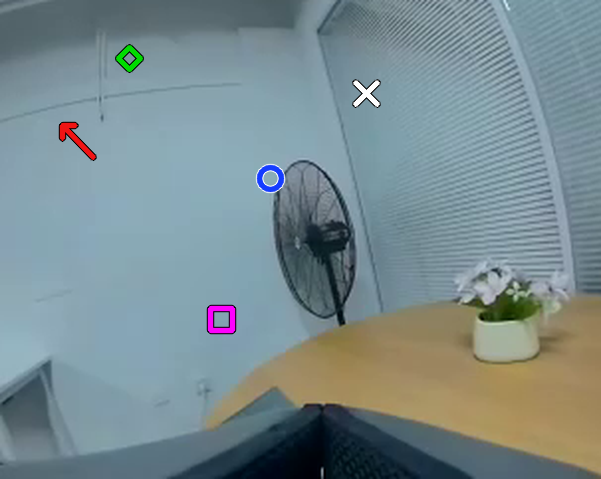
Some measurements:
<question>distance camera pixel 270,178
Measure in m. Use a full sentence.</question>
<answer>The z-distance from the camera to pixel 270,178 is 1.79 m.</answer>
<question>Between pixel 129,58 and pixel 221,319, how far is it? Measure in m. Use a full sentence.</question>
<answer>The estimated distance from pixel 129,58 to pixel 221,319 is 1.69 m.</answer>
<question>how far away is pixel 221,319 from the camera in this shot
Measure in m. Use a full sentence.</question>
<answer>Relative to the camera, pixel 221,319 sits at a depth of 1.62 m.</answer>
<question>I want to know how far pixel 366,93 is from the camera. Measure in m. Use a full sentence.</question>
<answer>Seen from the camera, pixel 366,93 lies at a depth of 1.47 m.</answer>
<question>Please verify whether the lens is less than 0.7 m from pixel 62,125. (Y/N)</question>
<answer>N</answer>
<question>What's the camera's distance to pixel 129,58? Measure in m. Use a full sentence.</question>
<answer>Pixel 129,58 is at a depth of 1.60 m.</answer>
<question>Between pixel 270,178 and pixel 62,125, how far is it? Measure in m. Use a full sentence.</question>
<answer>Measured in 3D, the distance from pixel 62,125 to pixel 270,178 is 1.27 m.</answer>
